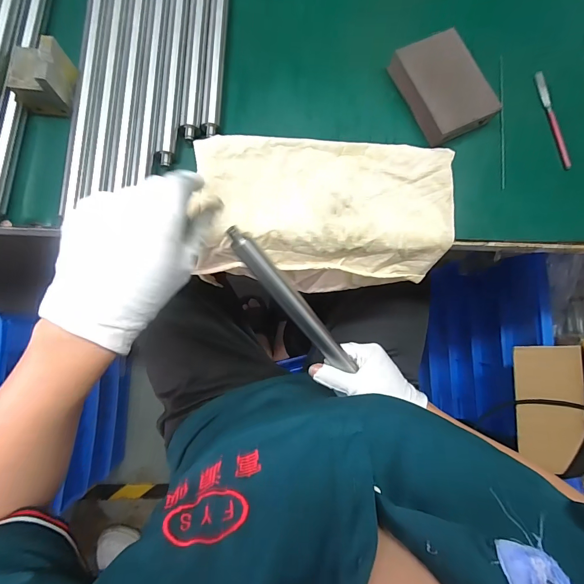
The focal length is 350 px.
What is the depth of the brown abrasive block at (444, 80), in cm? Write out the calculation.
Endpoints: (416, 41), (468, 132)
Actual span ≈ 10.3 cm
Span in the image = √((468 - 416)² + (132 - 41)²) = 105 px
Depth = focal length × actual span / span in the image = 350 × 10.3 / 105 = 34.3 cm
